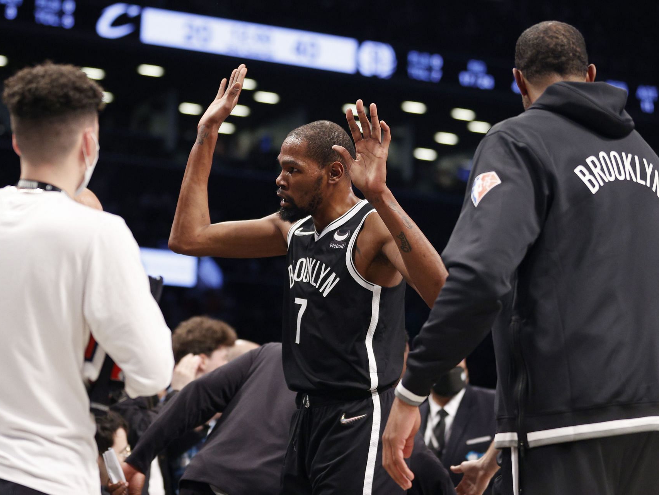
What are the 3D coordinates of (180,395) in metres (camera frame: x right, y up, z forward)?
(-0.71, -0.71, 4.07)

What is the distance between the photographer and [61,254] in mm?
2179

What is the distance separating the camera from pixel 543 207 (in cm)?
253

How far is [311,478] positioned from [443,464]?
8.68 ft

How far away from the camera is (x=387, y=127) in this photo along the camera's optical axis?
10.9ft

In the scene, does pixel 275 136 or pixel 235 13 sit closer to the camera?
pixel 235 13

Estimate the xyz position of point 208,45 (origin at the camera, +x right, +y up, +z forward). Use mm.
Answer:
(-2352, 3928, 16592)

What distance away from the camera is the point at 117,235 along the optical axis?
2222 mm

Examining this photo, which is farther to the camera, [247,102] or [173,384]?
[247,102]

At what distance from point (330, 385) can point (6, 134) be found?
1520cm

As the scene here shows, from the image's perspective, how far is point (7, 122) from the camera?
17.4 m

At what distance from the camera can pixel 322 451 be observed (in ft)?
11.0

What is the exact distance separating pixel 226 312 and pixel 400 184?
5195mm

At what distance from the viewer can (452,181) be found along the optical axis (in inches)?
824

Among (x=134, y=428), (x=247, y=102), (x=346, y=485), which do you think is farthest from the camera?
(x=247, y=102)

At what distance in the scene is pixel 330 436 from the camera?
11.0 feet

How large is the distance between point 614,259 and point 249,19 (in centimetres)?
1531

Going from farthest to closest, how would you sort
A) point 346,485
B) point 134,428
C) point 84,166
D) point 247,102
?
point 247,102, point 134,428, point 346,485, point 84,166

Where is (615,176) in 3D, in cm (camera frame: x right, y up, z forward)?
(88, 22, 261)

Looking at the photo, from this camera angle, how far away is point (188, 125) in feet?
65.4

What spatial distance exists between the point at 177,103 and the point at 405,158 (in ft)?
19.2

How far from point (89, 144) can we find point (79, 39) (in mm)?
14950

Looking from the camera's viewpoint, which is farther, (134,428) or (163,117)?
(163,117)
